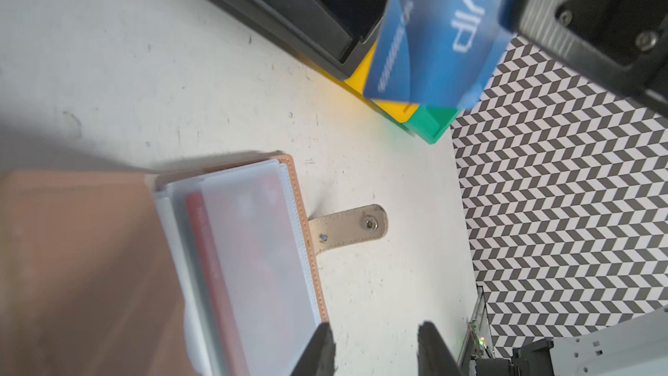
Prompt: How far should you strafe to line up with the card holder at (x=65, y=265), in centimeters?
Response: 9 left

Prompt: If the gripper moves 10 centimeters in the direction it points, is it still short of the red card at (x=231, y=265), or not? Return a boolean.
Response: false

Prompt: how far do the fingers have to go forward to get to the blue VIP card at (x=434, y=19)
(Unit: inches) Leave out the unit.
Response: 2

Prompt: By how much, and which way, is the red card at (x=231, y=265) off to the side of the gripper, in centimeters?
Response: 6 left

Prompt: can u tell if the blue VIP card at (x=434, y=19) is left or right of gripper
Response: right

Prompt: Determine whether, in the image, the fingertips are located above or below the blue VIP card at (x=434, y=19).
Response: below

